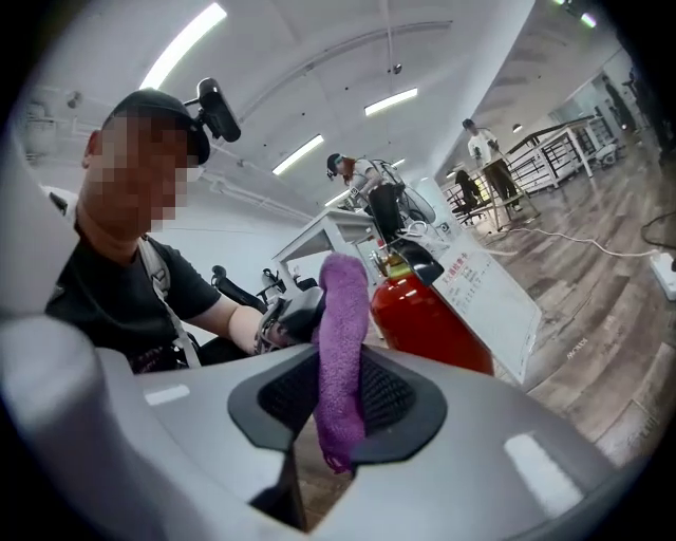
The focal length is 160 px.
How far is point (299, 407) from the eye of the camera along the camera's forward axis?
0.231ft

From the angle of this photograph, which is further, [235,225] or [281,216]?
[281,216]

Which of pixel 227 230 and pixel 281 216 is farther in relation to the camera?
pixel 281 216

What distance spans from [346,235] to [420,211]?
2.331ft

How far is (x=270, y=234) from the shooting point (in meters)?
3.906

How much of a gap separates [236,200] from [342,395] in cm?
427.4

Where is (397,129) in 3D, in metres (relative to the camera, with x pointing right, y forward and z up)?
(1.776, 4.036, 4.414)

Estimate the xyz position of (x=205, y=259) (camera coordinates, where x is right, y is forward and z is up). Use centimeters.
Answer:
(-216.8, 208.2, 12.1)

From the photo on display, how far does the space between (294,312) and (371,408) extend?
93 millimetres

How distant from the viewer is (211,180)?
2206 millimetres

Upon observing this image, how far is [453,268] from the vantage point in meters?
0.127

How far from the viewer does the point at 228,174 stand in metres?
2.710

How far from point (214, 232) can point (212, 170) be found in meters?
1.209

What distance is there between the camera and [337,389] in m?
0.082

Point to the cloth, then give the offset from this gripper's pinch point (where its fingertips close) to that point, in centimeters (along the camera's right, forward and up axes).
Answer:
[341, 317], offset (0.7, -1.0, 2.2)

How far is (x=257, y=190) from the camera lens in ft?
11.865

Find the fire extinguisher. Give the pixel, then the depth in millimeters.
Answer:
(428,317), 132 millimeters

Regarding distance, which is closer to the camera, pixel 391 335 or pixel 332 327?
pixel 332 327

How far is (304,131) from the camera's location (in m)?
3.053
